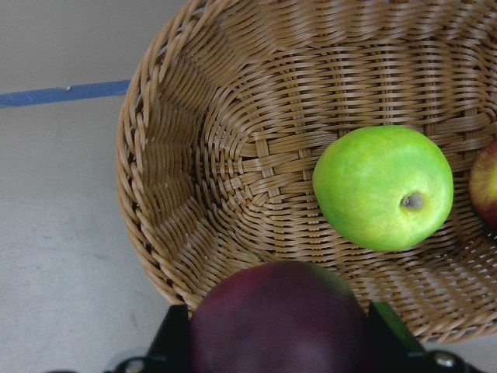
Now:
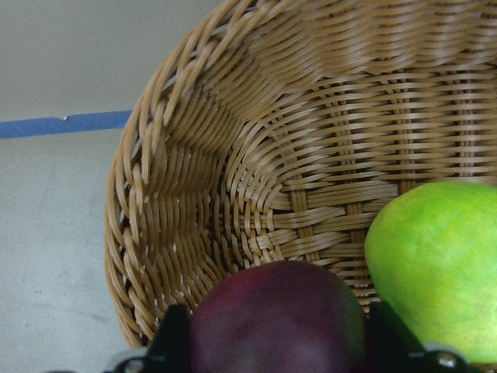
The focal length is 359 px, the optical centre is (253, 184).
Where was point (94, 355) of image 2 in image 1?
[99, 288]
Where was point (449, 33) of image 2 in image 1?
[368, 14]
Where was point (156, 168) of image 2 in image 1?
[153, 118]
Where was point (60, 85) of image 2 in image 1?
[62, 60]
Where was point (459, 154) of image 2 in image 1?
[382, 108]
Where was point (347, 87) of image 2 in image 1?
[296, 58]
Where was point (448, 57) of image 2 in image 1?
[370, 34]
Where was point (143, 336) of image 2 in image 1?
[149, 245]
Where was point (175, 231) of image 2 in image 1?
[166, 172]
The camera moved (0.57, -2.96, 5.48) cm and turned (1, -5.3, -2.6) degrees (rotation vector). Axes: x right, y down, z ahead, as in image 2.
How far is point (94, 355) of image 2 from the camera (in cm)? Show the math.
Match in image 1: (99, 288)
Lens distortion: small
Corrected for the turn = (99, 288) rotated by (-1, 5.3, 2.6) degrees = (132, 285)
Parallax in y = 285 − 355 = -70 px
Pixels from centre = 285 − 184 = 101 px
Depth = (focal length × move down − pixels from centre × move ahead) ÷ parallax = (359 × (-2.96) − 101 × 5.48) ÷ (-70) = (-1062.64 − 553.48) ÷ (-70) = -1616.12 ÷ (-70) = 23.1 cm
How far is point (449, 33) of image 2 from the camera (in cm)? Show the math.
Match in image 1: (368, 14)
Lens distortion: small
Corrected for the turn = (368, 14) rotated by (-1, 5.3, 2.6) degrees = (413, 22)
Parallax in x = 413 − 449 = -36 px
Pixels from centre = 413 − 253 = 160 px
Depth = (focal length × move right − pixels from centre × move ahead) ÷ parallax = (359 × 0.57 − 160 × 5.48) ÷ (-36) = (204.63 − 876.8) ÷ (-36) = -672.17 ÷ (-36) = 18.7 cm
